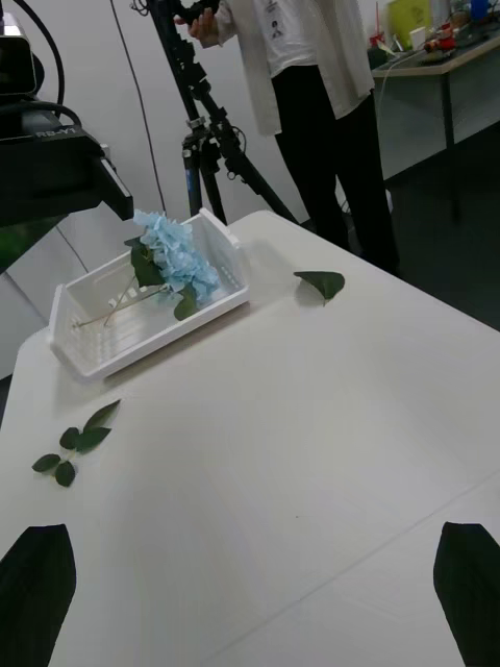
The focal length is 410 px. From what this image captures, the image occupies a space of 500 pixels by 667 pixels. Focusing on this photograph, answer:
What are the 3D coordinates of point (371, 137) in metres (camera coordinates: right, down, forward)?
(0.445, -0.696, 1.429)

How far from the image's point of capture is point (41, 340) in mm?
1002

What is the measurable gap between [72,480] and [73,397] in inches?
7.96

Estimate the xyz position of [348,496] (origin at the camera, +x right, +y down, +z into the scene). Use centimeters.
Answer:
(10.3, 16.1, 40.6)

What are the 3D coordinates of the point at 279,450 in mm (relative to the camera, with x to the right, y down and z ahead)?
(41, 136, 482)

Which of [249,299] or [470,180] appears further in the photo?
[470,180]

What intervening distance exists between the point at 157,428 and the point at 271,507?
228 millimetres

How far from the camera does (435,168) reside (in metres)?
2.525

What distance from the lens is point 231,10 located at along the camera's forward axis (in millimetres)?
1236

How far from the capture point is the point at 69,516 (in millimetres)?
528

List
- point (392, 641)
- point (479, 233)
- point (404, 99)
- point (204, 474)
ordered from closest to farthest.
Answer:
point (392, 641) < point (204, 474) < point (479, 233) < point (404, 99)

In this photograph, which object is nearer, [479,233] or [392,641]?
[392,641]

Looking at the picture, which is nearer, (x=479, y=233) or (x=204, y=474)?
(x=204, y=474)

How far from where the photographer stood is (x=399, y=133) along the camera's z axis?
2.492 m

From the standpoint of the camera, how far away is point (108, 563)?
45.3 centimetres

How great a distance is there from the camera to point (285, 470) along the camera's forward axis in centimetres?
45.7

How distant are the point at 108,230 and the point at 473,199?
77.84 inches

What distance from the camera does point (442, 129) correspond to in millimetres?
2538

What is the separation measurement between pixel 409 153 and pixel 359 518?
272.0cm

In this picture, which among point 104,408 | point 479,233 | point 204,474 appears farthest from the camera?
point 479,233

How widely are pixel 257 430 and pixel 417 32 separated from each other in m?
2.346

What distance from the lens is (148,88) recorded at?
2.056m

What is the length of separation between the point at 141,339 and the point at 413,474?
1.818ft
